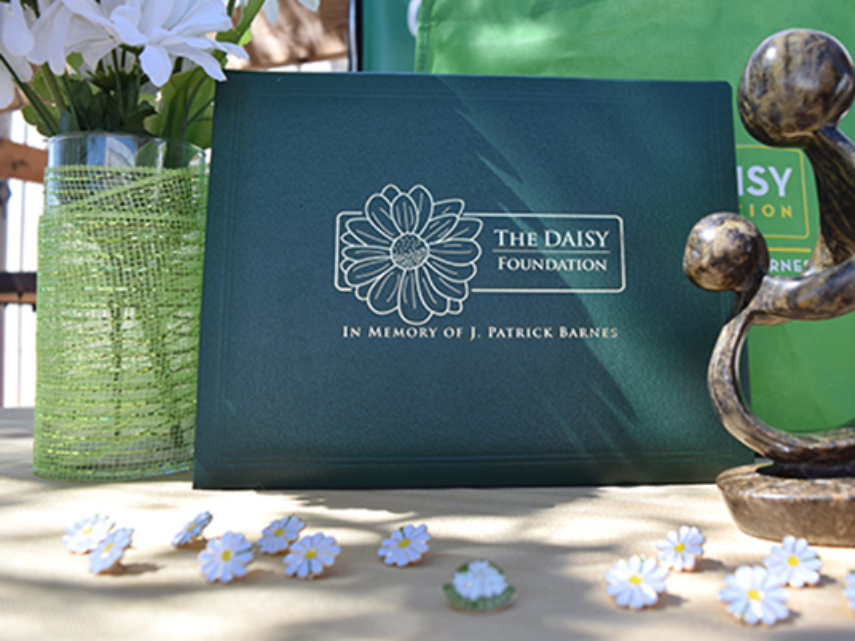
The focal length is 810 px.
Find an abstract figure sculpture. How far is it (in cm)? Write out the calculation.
Pixel: (823, 289)
Opposite edges: (799, 31), (833, 542)
Apparent size = sqrt((833 - 799)^2 + (542 - 31)^2) = 512 px
Physical size ≈ 23.8 cm
Depth = focal length * physical size / apparent size = 810 * 23.8 / 512 = 37.7 cm
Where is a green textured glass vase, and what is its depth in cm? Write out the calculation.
Pixel: (118, 308)
Opposite edges: (109, 477), (128, 136)
Apparent size = sqrt((128 - 109)^2 + (477 - 136)^2) = 342 px
Physical size ≈ 20.8 cm
Depth = focal length * physical size / apparent size = 810 * 20.8 / 342 = 49.3 cm
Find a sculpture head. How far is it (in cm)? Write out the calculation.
Pixel: (795, 86)
Opposite edges: (748, 129), (841, 45)
Apparent size = sqrt((841 - 748)^2 + (129 - 45)^2) = 125 px
Physical size ≈ 5.8 cm
Depth = focal length * physical size / apparent size = 810 * 5.8 / 125 = 37.6 cm
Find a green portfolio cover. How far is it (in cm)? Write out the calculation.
Pixel: (458, 284)
Opposite edges: (204, 298), (721, 294)
Apparent size = sqrt((721 - 204)^2 + (298 - 294)^2) = 517 px
Physical size ≈ 31.9 cm
Depth = focal length * physical size / apparent size = 810 * 31.9 / 517 = 50.0 cm
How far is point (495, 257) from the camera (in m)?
0.504
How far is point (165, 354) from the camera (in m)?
0.502
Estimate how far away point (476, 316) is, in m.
0.497
